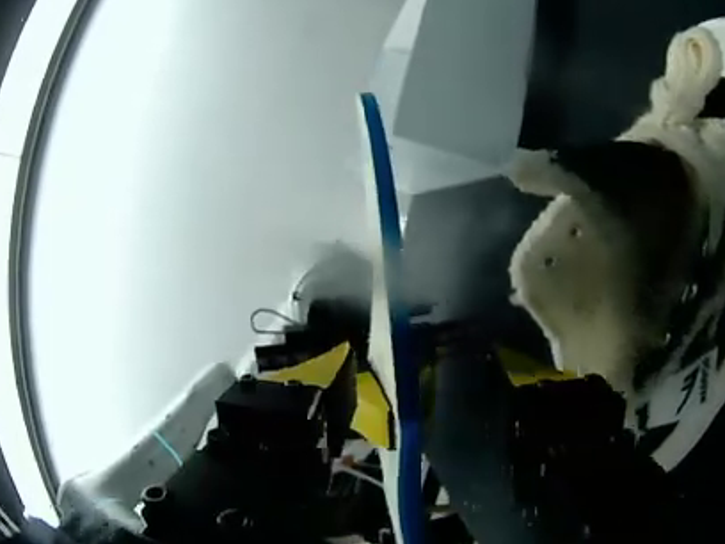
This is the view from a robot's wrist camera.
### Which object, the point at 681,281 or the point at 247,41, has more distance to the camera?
point at 247,41

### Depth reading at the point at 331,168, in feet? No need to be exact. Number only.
5

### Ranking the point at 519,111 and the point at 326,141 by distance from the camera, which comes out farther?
point at 326,141

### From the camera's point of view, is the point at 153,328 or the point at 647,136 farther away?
point at 153,328

